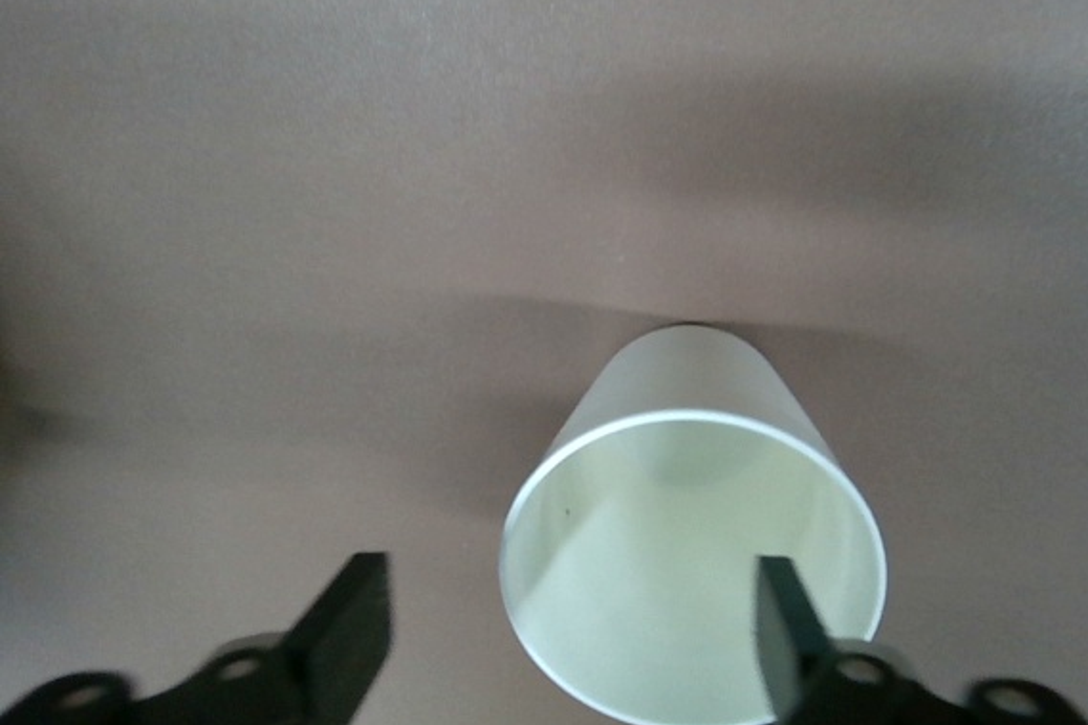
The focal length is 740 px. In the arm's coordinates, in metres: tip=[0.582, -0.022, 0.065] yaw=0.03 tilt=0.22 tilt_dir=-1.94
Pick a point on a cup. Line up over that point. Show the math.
Cup: at (691, 469)
Where the gripper would land: (578, 572)
Offset right in the picture ~ 0.027 m
Offset up in the picture ~ -0.002 m
Picture right, in the arm's axes = (cos(yaw), sin(yaw)) = (cos(0.03), sin(0.03)) = (1.000, 0.030)
Picture up, in the arm's axes = (-sin(yaw), cos(yaw)) = (-0.030, 1.000)
Move = offset right * picture right + offset up * picture up = 0.027 * (1.000, 0.030) + (-0.002) * (-0.030, 1.000) = (0.027, -0.001) m
Goal = tip + move = (0.582, -0.022) + (0.027, -0.001) = (0.609, -0.023) m
Distance to move = sqrt(0.027**2 + (-0.001)**2) = 0.027 m
Lined up to begin with (within 0.02 m)? 0.027 >= 0.02, so no
